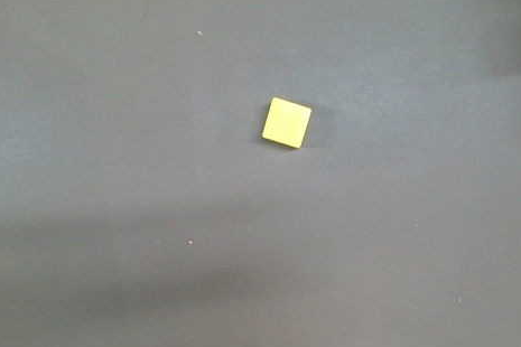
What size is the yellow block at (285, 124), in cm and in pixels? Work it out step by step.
Actual size ≈ 4.8 cm
Opposite edges: (281, 142), (292, 103)
Size in the image = √((292 - 281)² + (142 - 103)²) = 41 px
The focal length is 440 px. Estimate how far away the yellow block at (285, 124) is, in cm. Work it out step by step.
Depth = focal length · actual size / size in the image = 440 · 4.8 / 41 = 51.5 cm
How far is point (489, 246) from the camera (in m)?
0.605
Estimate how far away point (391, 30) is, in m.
0.550
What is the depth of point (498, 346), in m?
0.635
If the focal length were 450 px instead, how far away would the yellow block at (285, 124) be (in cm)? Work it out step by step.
Depth = focal length · actual size / size in the image = 450 · 4.8 / 41 = 52.7 cm
